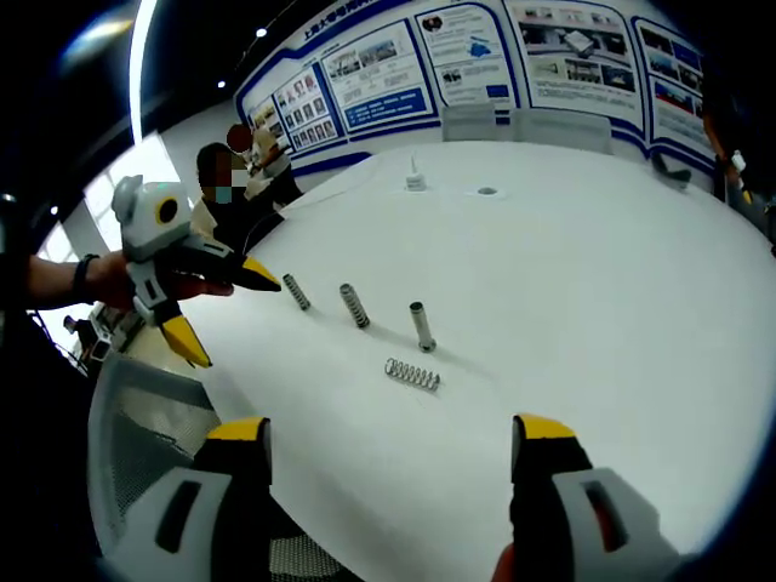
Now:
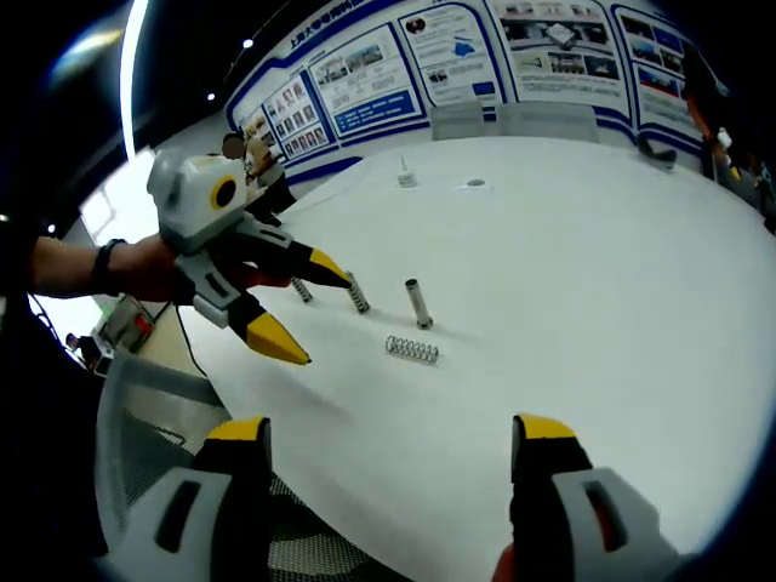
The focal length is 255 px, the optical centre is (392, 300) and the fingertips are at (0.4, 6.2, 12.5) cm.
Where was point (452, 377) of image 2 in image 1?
[453, 406]
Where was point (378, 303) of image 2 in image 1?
[379, 319]
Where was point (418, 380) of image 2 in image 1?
[418, 406]
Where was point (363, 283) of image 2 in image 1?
[362, 295]
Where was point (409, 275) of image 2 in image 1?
[414, 297]
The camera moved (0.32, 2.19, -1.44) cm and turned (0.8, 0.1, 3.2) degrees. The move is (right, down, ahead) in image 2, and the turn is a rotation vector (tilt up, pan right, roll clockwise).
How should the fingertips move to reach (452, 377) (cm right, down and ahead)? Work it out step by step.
Same point in image 1: (453, 406)
Lens distortion: too large to triangulate
Depth: about 20.9 cm
Right of the camera: about 5.2 cm
Down from the camera: about 6.7 cm
From the fingertips = (right, down, depth) - fingertips = (5.2, 6.7, 20.9) - (0.4, 6.2, 12.5) = (4.8, 0.5, 8.4) cm
Between the fingers? no
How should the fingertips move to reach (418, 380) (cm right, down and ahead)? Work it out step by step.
Same point in image 1: (418, 406)
Lens distortion: too large to triangulate
Depth: about 21.9 cm
Right of the camera: about 2.4 cm
Down from the camera: about 7.1 cm
From the fingertips = (right, down, depth) - fingertips = (2.4, 7.1, 21.9) - (0.4, 6.2, 12.5) = (2.0, 0.9, 9.4) cm
Between the fingers? no
